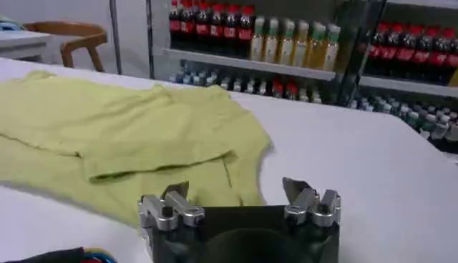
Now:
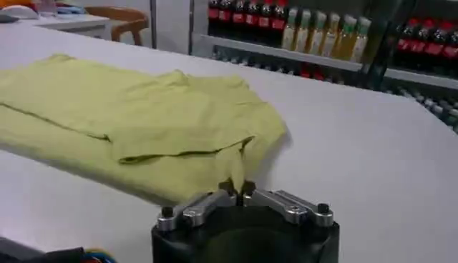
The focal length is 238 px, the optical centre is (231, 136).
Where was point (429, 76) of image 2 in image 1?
[403, 82]
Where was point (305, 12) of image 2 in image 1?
[272, 21]
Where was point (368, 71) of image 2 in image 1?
[342, 79]
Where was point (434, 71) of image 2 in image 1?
[407, 76]
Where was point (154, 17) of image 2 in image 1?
[117, 31]
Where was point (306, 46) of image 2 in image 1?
[276, 57]
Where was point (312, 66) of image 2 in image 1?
[284, 76]
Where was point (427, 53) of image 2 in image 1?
[399, 58]
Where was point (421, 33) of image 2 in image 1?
[391, 39]
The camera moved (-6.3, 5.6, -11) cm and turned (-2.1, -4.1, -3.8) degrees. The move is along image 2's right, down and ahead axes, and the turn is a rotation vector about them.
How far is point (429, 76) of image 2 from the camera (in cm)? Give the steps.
In image 1: (403, 82)
Lens distortion: small
Corrected for the turn = (403, 82) rotated by (2.1, 4.1, 3.8) degrees = (436, 82)
Shift in x = 436 - 429 = 7 px, too small to triangulate
Depth by eye ≈ 113.6 cm
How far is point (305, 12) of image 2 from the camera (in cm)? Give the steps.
In image 1: (272, 21)
Lens distortion: small
Corrected for the turn = (272, 21) rotated by (2.1, 4.1, 3.8) degrees = (299, 12)
Shift in x = 299 - 305 = -6 px, too small to triangulate
Depth by eye ≈ 121.6 cm
